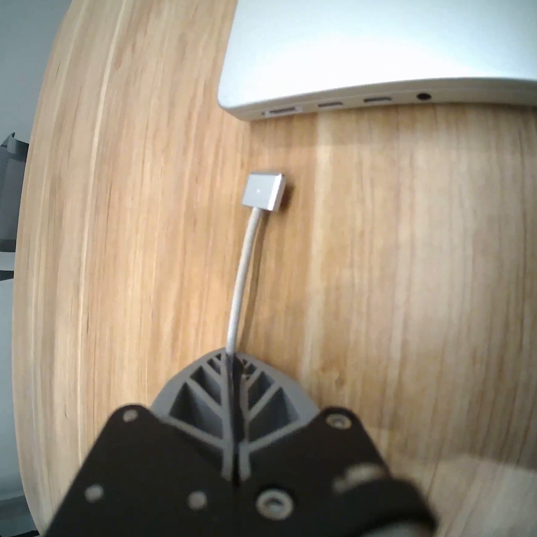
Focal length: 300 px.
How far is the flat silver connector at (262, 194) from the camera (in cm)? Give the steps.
Real size ≈ 1.3 cm
Edge pixels: (259, 209), (268, 173)
Size in pixels = √((268 − 259)² + (209 − 173)²) = 37 px
Depth = focal length × real size ÷ size in pixels = 300 × 1.3 ÷ 37 = 10.5 cm
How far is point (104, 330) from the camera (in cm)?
20.1
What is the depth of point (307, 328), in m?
0.10
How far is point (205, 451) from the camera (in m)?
0.07
